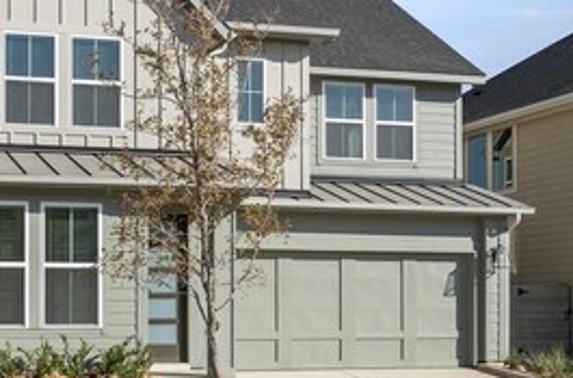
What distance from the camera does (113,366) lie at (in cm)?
1856

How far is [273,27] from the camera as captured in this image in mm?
22018

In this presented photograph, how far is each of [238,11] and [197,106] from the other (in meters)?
13.1

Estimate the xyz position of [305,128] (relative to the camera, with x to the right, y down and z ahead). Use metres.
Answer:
(0.37, -1.18, 24.40)

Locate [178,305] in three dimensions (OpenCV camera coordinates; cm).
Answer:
(-183, 198, 2120)

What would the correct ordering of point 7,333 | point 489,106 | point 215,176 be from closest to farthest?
point 215,176
point 7,333
point 489,106

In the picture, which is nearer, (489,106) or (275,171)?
(275,171)

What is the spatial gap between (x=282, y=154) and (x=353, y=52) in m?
12.9

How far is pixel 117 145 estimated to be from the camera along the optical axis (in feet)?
68.4

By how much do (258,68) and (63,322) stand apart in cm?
675

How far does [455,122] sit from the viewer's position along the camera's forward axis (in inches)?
1028

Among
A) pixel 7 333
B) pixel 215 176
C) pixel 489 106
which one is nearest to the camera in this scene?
pixel 215 176

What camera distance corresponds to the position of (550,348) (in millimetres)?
26044

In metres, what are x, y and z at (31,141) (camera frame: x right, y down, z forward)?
(-4.20, -0.78, 20.34)

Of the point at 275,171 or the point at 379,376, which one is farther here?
the point at 379,376

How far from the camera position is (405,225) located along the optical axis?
23.7 m

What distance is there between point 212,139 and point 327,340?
36.2 ft

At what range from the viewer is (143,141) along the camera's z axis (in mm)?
21258

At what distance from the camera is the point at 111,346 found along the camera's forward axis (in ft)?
63.3

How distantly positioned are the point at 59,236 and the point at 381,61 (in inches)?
346

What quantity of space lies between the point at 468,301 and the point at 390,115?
4.09m

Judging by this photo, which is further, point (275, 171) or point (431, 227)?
point (431, 227)

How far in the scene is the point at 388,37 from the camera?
26796 mm
